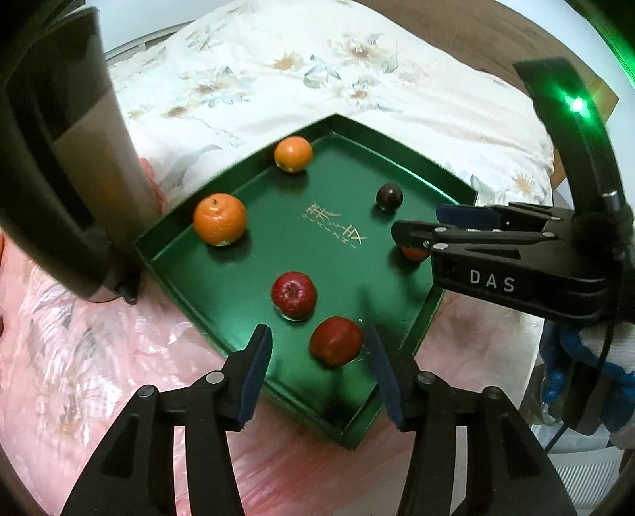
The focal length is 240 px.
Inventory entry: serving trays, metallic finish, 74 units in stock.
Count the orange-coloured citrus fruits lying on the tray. Two
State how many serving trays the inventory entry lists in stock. 74 units
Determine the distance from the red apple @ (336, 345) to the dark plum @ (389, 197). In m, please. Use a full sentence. Taking depth into account, the red apple @ (336, 345) and the dark plum @ (389, 197) are 0.156 m apart.
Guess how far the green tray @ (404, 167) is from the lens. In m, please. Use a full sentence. Along the camera's viewing axis, the green tray @ (404, 167) is 0.288 m out.
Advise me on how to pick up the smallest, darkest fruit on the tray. Grip it gently around its sides so that it isn't crushed and doesn't roll away.
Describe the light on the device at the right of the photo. Bright, glowing green
